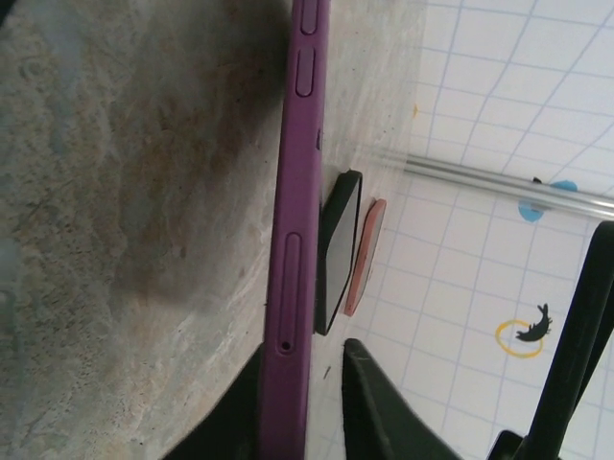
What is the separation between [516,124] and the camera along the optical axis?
609 mm

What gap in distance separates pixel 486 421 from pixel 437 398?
0.291ft

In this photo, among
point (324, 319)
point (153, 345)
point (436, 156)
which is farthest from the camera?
point (436, 156)

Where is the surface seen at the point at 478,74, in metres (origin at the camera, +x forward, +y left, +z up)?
(0.539, -0.249, 0.228)

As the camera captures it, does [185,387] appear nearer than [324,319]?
Yes

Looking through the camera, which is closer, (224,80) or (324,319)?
(224,80)

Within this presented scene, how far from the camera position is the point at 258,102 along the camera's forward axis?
0.124m

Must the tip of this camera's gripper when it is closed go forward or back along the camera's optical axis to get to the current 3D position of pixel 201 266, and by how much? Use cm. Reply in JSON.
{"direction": "forward", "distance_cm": 2.3}

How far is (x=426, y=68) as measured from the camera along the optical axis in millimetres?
561

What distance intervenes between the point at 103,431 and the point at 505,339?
75.3 cm

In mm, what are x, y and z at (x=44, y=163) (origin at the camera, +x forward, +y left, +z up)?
(61, 43, 11)

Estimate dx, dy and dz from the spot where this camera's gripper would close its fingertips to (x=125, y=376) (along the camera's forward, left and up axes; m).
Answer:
(0.001, 0.048, -0.005)

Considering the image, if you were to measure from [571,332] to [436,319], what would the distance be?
24.35 inches

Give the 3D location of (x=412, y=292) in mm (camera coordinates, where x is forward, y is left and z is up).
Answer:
(754, -213, -122)

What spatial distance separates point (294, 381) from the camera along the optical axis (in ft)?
0.211

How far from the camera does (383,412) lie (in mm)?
66

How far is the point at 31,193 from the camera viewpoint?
0.061m

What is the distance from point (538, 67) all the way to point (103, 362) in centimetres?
59.5

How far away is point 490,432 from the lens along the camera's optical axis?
25.94 inches

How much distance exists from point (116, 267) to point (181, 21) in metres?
0.056

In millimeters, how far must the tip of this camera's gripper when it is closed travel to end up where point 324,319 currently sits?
210

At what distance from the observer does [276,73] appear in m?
0.130

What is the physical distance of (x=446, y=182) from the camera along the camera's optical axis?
800mm

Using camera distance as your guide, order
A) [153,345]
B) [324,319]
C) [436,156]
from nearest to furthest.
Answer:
[153,345] → [324,319] → [436,156]

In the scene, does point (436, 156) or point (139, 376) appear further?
point (436, 156)

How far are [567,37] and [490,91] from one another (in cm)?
12.5

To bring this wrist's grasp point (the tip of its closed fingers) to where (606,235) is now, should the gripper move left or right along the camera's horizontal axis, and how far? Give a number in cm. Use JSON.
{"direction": "right", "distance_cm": 11.8}
